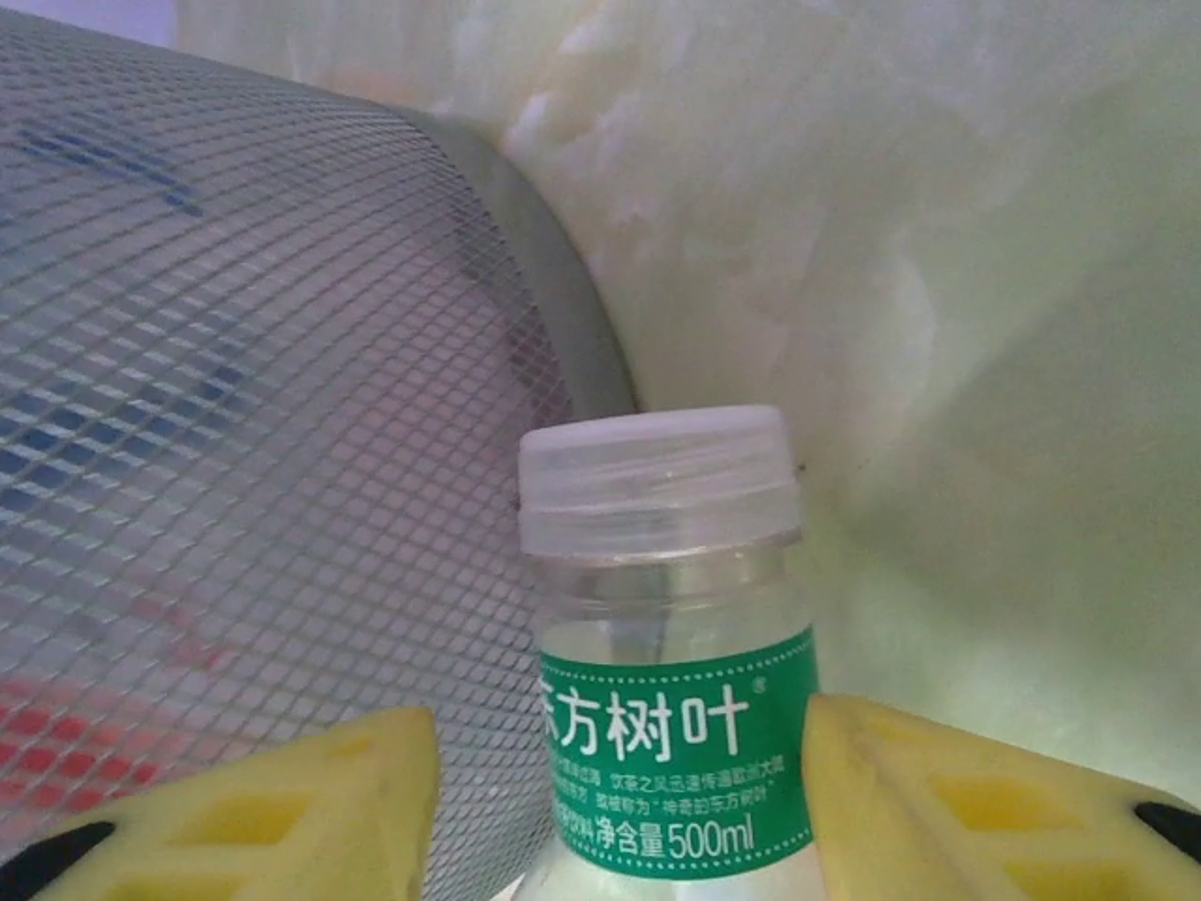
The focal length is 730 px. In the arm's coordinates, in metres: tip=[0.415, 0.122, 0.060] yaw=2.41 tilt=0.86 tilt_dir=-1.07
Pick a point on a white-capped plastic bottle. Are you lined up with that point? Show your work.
White-capped plastic bottle: pixel (661, 517)
Going straight down, the gripper lands at: (619, 738)
Error right in the picture ≈ 0.003 m
Error up in the picture ≈ 0.028 m
Picture right, in the arm's axes = (cos(yaw), sin(yaw)) = (cos(2.41), sin(2.41)) = (-0.744, 0.668)
Picture up, in the arm's axes = (-sin(yaw), cos(yaw)) = (-0.668, -0.744)
Move = error right × picture right + error up × picture up = 0.003 × (-0.744, 0.668) + 0.028 × (-0.668, -0.744) = (-0.021, -0.019) m
Target = tip + move = (0.415, 0.122) + (-0.021, -0.019) = (0.394, 0.103) m
Length of the move = √((-0.021)² + (-0.019)²) = 0.028 m
Lined up (within 0.02 m)? 0.028 ≥ 0.02, so no
